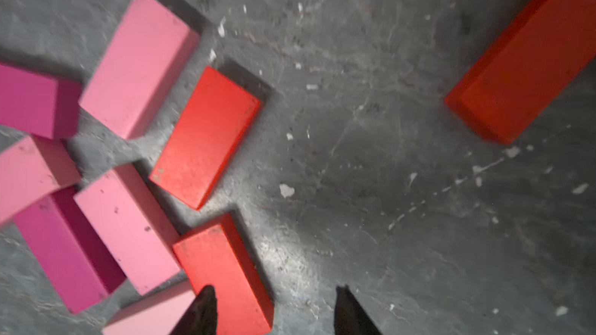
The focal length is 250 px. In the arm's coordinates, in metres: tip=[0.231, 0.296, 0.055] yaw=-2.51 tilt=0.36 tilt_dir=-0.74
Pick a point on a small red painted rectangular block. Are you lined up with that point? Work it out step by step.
Small red painted rectangular block: at (220, 111)
Going straight down, the gripper lands at: (286, 241)
Gap right in the picture ≈ -0.031 m
Gap up in the picture ≈ 0.066 m
Picture right, in the arm's axes = (cos(yaw), sin(yaw)) = (cos(-2.51), sin(-2.51)) = (-0.807, -0.590)
Picture up, in the arm's axes = (-sin(yaw), cos(yaw)) = (0.590, -0.807)
Move = gap right × picture right + gap up × picture up = -0.031 × (-0.807, -0.590) + 0.066 × (0.590, -0.807) = (0.064, -0.035) m
New position = tip + move = (0.231, 0.296) + (0.064, -0.035) = (0.295, 0.261) m
Distance to move = √(0.064² + (-0.035)²) = 0.073 m
Lined up (within 0.02 m)? 0.073 ≥ 0.02, so no
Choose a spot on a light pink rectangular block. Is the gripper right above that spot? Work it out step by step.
Light pink rectangular block: at (152, 46)
Going straight down, the gripper lands at: (286, 241)
Gap right in the picture ≈ -0.063 m
Gap up in the picture ≈ 0.093 m
Picture right, in the arm's axes = (cos(yaw), sin(yaw)) = (cos(-2.51), sin(-2.51)) = (-0.807, -0.590)
Picture up, in the arm's axes = (-sin(yaw), cos(yaw)) = (0.590, -0.807)
Move = gap right × picture right + gap up × picture up = -0.063 × (-0.807, -0.590) + 0.093 × (0.590, -0.807) = (0.106, -0.038) m
New position = tip + move = (0.231, 0.296) + (0.106, -0.038) = (0.337, 0.258) m
Distance to move = √(0.106² + (-0.038)²) = 0.113 m
Lined up (within 0.02 m)? 0.113 ≥ 0.02, so no
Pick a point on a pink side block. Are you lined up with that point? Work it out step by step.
Pink side block: at (13, 97)
Going straight down, the gripper lands at: (286, 241)
Gap right in the picture ≈ -0.137 m
Gap up in the picture ≈ 0.072 m
Picture right, in the arm's axes = (cos(yaw), sin(yaw)) = (cos(-2.51), sin(-2.51)) = (-0.807, -0.590)
Picture up, in the arm's axes = (-sin(yaw), cos(yaw)) = (0.590, -0.807)
Move = gap right × picture right + gap up × picture up = -0.137 × (-0.807, -0.590) + 0.072 × (0.590, -0.807) = (0.153, 0.023) m
New position = tip + move = (0.231, 0.296) + (0.153, 0.023) = (0.384, 0.319) m
Distance to move = √(0.153² + 0.023²) = 0.155 m
Lined up (within 0.02 m)? 0.155 ≥ 0.02, so no
